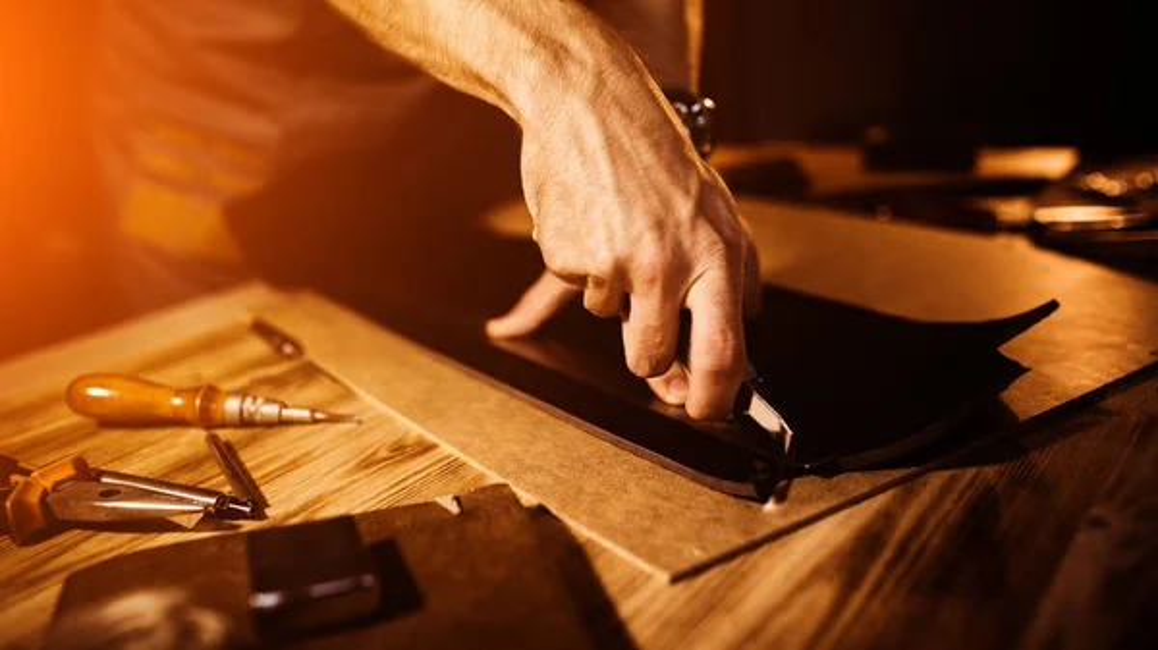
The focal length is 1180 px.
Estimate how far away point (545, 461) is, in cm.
52.8
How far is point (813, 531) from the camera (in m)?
0.472
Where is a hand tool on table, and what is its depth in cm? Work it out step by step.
Pixel: (182, 406)
Edge pixels: (66, 394), (356, 421)
Apparent span = √((356 - 66)² + (421 - 394)²) = 291 px
True span ≈ 14.4 cm
Depth = focal length · true span / apparent span = 1180 · 14.4 / 291 = 58.4 cm
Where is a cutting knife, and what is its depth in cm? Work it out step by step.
Pixel: (761, 411)
Edge pixels: (744, 380), (790, 454)
Apparent span = √((790 - 744)² + (454 - 380)²) = 87 px
True span ≈ 3.8 cm
Depth = focal length · true span / apparent span = 1180 · 3.8 / 87 = 51.5 cm
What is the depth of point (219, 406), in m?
0.580
